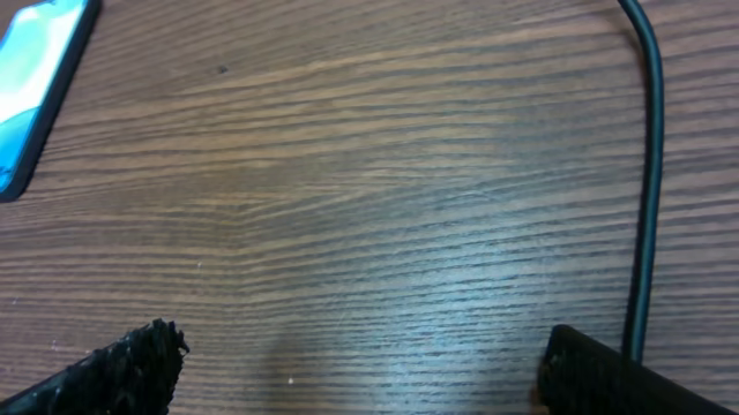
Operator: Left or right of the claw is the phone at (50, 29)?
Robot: Left.
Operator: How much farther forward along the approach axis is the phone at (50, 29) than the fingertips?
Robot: ~20.6 cm.
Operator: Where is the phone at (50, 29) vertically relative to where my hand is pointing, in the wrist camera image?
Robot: 7.6 cm up.
